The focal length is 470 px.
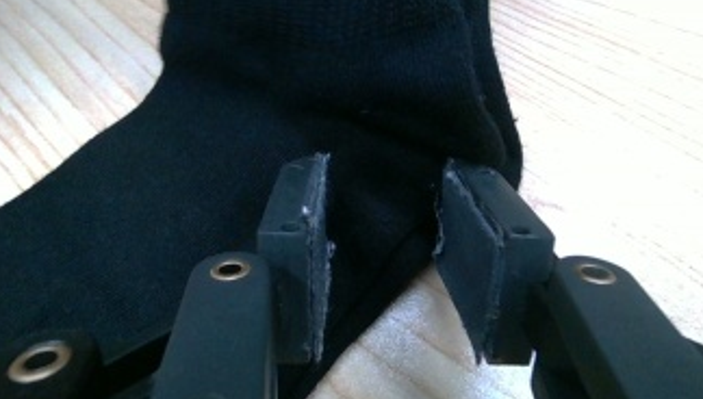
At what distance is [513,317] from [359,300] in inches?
1.23

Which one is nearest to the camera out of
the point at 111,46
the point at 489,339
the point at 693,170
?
the point at 489,339

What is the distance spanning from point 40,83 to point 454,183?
130mm

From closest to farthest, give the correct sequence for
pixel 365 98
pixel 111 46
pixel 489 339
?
pixel 489 339, pixel 365 98, pixel 111 46

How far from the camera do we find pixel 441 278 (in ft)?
0.315

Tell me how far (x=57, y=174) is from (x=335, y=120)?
74 millimetres

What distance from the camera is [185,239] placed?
10.0cm

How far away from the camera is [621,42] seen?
143 mm

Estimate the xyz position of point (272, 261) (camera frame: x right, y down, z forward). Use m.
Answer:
(-0.012, 0.009, 0.070)

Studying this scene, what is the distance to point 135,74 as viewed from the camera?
0.463 feet

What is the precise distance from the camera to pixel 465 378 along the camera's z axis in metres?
0.098

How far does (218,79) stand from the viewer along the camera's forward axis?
0.120 metres

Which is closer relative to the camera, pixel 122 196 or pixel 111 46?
pixel 122 196

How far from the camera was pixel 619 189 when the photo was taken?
118mm

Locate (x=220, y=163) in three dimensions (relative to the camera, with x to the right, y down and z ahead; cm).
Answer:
(-3.0, -0.8, 10.8)

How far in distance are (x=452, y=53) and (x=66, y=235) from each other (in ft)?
0.289

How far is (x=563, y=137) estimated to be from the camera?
0.126 m

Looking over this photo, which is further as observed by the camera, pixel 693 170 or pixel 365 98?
pixel 693 170

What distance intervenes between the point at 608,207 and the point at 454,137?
0.048 metres

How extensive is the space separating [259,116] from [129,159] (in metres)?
0.032

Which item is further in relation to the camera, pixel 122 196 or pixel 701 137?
pixel 701 137

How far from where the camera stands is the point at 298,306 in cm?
7.2

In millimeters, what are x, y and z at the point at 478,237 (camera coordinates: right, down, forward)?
(20, 6, 76)
